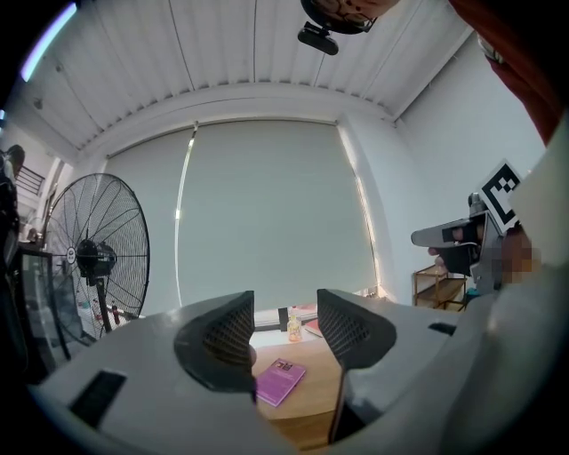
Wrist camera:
Prompt: Estimate depth: the spot at 384,202.
Response: roughly 40.8 inches

Prompt: distance from camera to the spot at 221,189?
Response: roughly 42.9 inches

Prompt: What distance is the spot at 244,272 from the camera at?
Response: roughly 38.2 inches

Prompt: Is the spot at 357,147 nearer the camera than the spot at 403,211 is?
Response: no

Prompt: How far does the spot at 357,147 sit from the spot at 169,216?
Response: roughly 78.5 inches

Prompt: Camera distance of the spot at 169,216?
Response: roughly 38.7 inches

